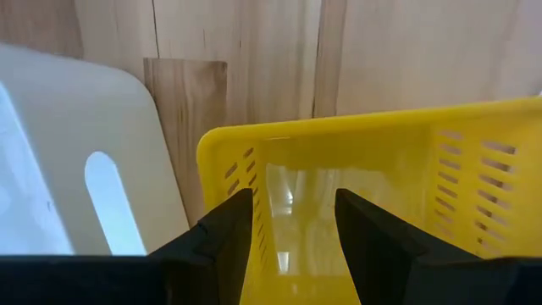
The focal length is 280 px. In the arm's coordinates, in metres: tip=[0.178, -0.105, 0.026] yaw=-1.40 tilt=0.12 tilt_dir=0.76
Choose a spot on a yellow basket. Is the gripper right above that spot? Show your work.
Yellow basket: at (443, 164)
Going straight down, the gripper lands at: (296, 168)
Offset right in the picture ≈ 0.073 m
Offset up in the picture ≈ 0.007 m
Picture right, in the arm's axes = (cos(yaw), sin(yaw)) = (cos(-1.40), sin(-1.40)) = (0.170, -0.985)
Picture up, in the arm's axes = (-sin(yaw), cos(yaw)) = (0.985, 0.170)
Move = offset right × picture right + offset up × picture up = 0.073 × (0.170, -0.985) + 0.007 × (0.985, 0.170) = (0.019, -0.071) m
Goal = tip + move = (0.178, -0.105) + (0.019, -0.071) = (0.197, -0.176) m
Distance to move = √(0.019² + (-0.071)²) = 0.073 m
Lined up (within 0.02 m)? 0.073 ≥ 0.02, so no
